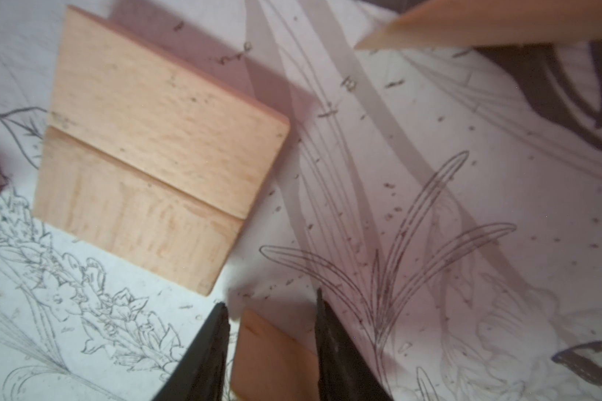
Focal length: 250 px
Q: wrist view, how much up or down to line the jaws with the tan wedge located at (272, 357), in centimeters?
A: down: 0.6 centimeters
